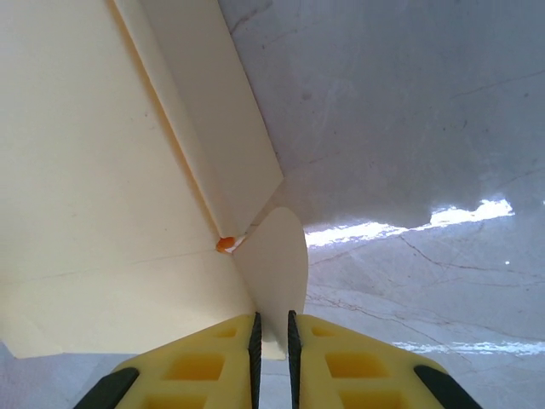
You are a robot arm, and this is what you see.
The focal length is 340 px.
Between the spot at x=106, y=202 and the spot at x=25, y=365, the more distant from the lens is the spot at x=25, y=365.
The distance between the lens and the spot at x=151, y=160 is 8.2 cm.
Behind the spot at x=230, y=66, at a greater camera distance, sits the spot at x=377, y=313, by 3.1 cm.
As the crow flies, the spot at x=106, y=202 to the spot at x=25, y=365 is 28.2 cm.
